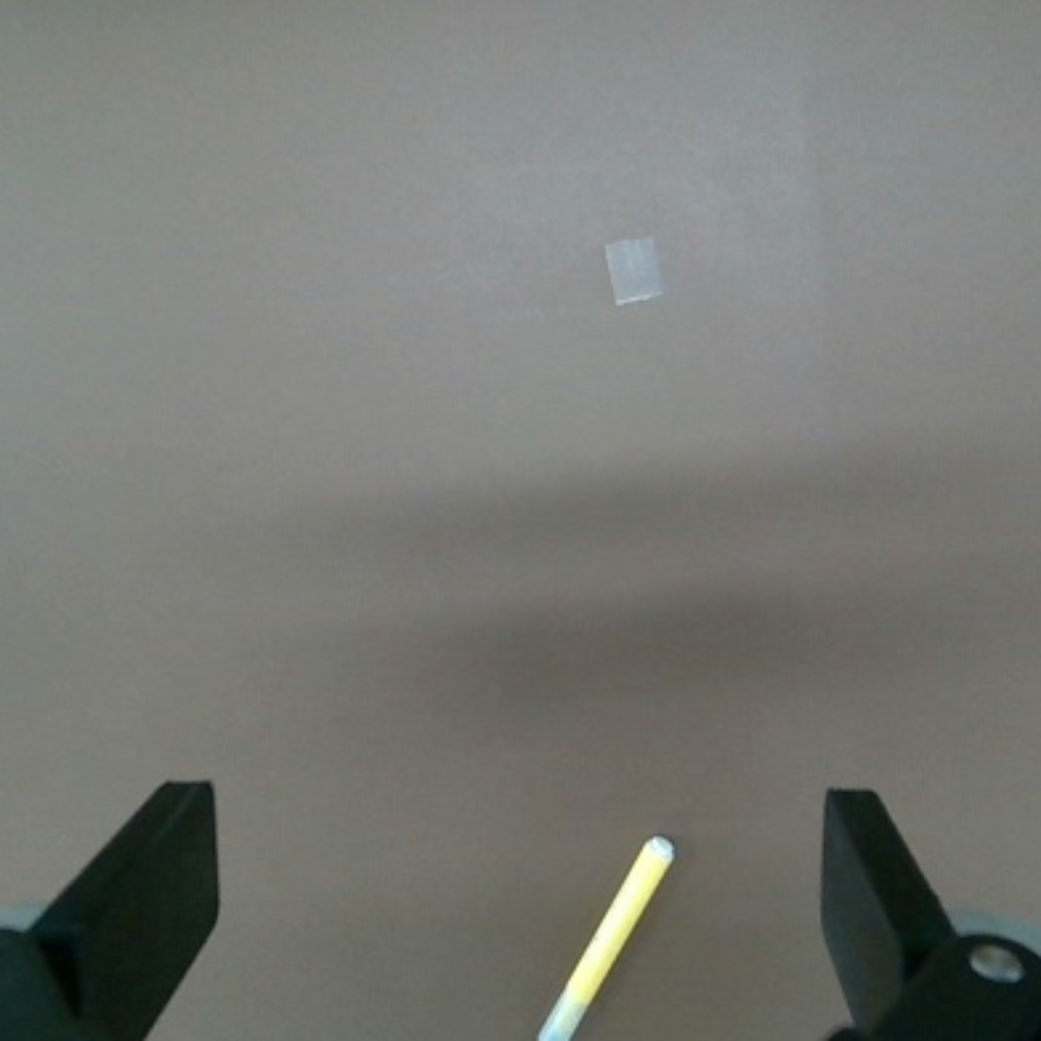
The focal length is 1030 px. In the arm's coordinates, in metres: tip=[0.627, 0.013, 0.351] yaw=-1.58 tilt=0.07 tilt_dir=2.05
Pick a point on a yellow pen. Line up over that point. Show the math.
Yellow pen: pixel (651, 861)
Where the gripper would land: (613, 457)
Error right in the image ≈ 0.017 m
Error up in the image ≈ -0.209 m
Image right, in the arm's axes = (cos(yaw), sin(yaw)) = (cos(-1.58), sin(-1.58)) = (-0.009, -1.000)
Image up, in the arm's axes = (-sin(yaw), cos(yaw)) = (1.000, -0.009)
Move = error right × image right + error up × image up = 0.017 × (-0.009, -1.000) + (-0.209) × (1.000, -0.009) = (-0.209, -0.015) m
Goal = tip + move = (0.627, 0.013) + (-0.209, -0.015) = (0.418, -0.002) m
Length of the move = √((-0.209)² + (-0.015)²) = 0.210 m
Already lined up (within 0.02 m)? 0.210 ≥ 0.02, so no
